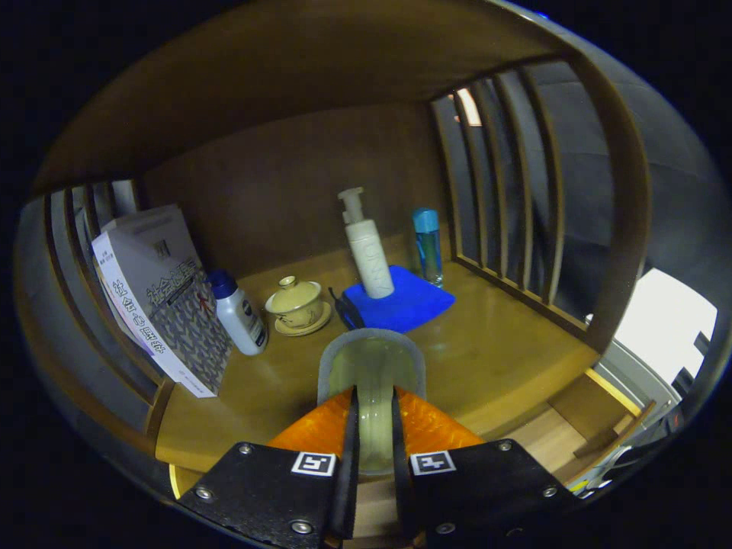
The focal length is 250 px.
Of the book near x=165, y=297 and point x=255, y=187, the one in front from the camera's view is the book near x=165, y=297.
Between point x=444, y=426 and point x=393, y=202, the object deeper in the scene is point x=393, y=202.
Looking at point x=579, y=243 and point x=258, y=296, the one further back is point x=579, y=243.
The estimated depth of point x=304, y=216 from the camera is 38.3cm.
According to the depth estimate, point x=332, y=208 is 38.8cm from the camera.
